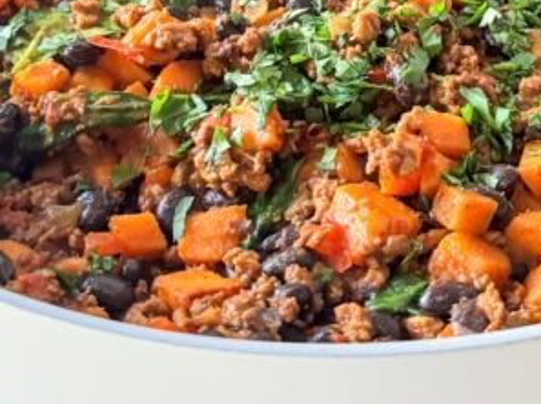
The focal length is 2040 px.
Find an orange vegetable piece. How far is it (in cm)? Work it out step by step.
Location: (370, 219)
Edges: (330, 208), (418, 230)
Apparent size = √((418 − 330)² + (230 − 208)²) = 91 px
True size ≈ 2.2 cm
Depth = focal length × true size / apparent size = 2040 × 2.2 / 91 = 49.3 cm
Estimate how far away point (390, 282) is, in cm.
49.3
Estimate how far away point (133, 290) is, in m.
0.50
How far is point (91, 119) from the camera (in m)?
0.53
